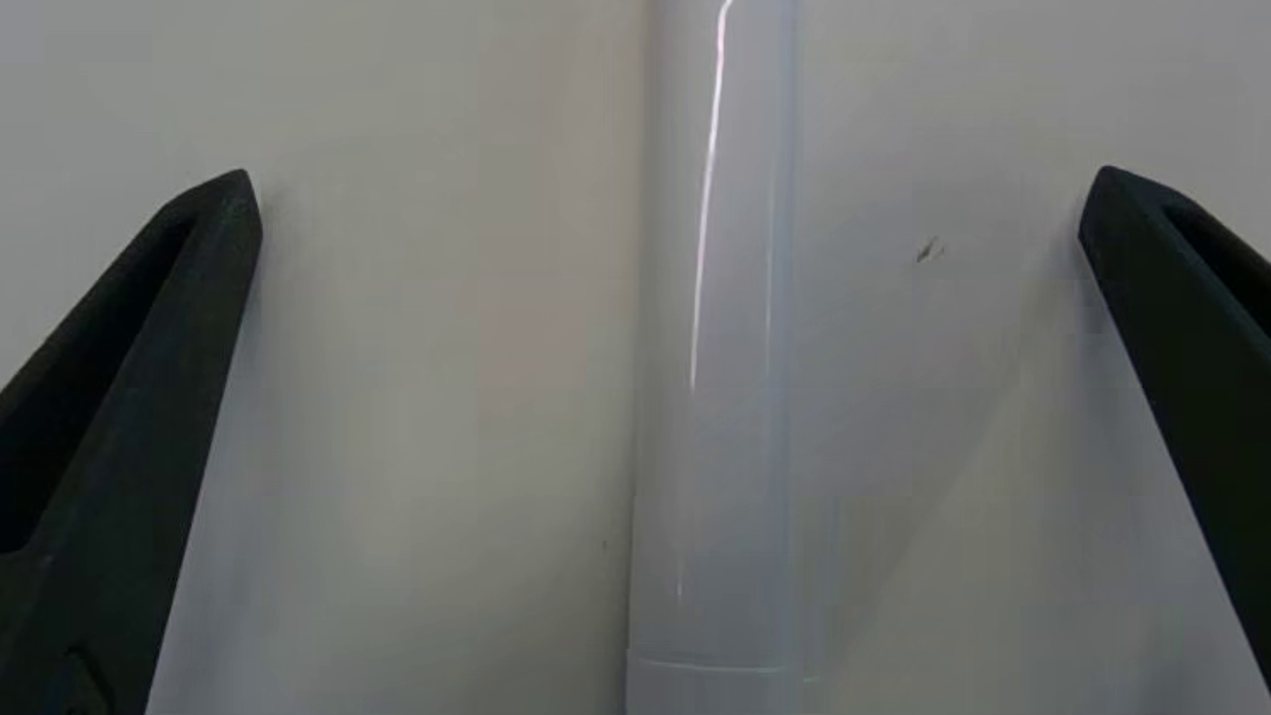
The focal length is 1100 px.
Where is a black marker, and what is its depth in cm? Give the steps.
Location: (719, 305)
Edge pixels: (645, 234), (790, 239)
Size in the image = √((790 − 645)² + (239 − 234)²) = 145 px
Actual size ≈ 1.6 cm
Distance from the camera = focal length × actual size / size in the image = 1100 × 1.6 / 145 = 12.1 cm
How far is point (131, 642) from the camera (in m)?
0.083
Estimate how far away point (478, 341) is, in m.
0.127
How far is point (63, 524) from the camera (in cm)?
7.4
